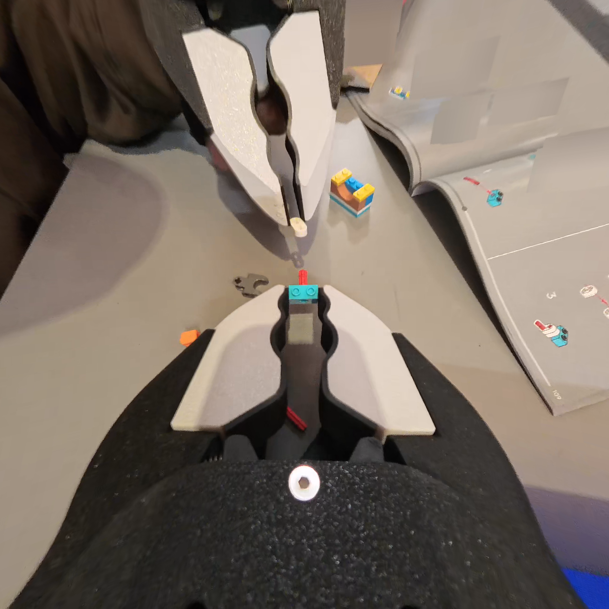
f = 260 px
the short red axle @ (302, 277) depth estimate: 14.4 cm
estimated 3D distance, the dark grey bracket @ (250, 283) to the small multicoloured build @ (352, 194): 11.1 cm
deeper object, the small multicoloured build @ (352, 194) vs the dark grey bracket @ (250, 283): the small multicoloured build
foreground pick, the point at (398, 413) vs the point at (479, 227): the point at (398, 413)
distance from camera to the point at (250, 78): 12.3 cm
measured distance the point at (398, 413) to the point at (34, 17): 34.8 cm
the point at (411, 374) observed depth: 7.9 cm
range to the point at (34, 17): 18.8 cm
